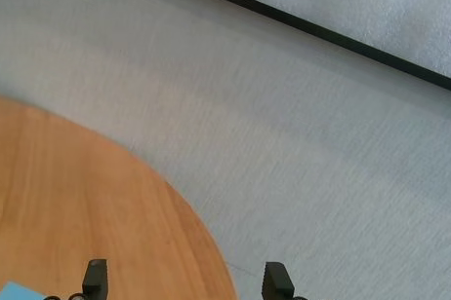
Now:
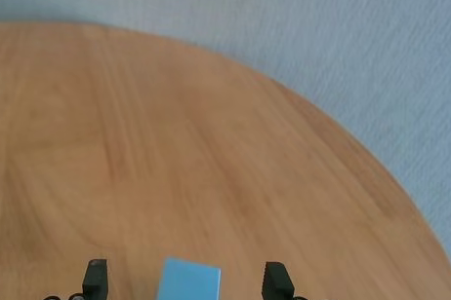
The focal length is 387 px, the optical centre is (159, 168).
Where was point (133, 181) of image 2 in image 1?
[16, 230]
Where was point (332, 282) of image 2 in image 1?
out of view
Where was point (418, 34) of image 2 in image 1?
[278, 170]
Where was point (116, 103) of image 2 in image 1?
[29, 171]
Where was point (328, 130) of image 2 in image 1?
[193, 226]
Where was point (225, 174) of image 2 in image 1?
[93, 241]
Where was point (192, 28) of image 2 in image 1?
[115, 129]
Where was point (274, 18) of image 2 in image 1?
[177, 135]
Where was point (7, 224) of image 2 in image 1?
out of view
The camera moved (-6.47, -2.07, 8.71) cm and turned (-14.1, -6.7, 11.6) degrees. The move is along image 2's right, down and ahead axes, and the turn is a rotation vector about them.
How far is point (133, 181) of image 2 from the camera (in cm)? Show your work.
Same point in image 1: (16, 230)
Lens distortion: small
Corrected for the turn = (16, 230) rotated by (14.1, 6.7, -11.6) degrees = (72, 156)
Parallax in x = 72 - 133 = -61 px
Pixels from centre = 72 - 159 = -87 px
Depth = (focal length * move right - pixels from centre * move ahead) / parallax = (387 * (-6.47) - (-87) * 8.71) / (-61) = (-2503.89 - (-757.77)) / (-61) = -1746.12 / (-61) = 28.6 cm
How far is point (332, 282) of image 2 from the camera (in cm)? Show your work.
Same point in image 1: out of view, so can't triangulate
Depth by eye ~ 23.7 cm
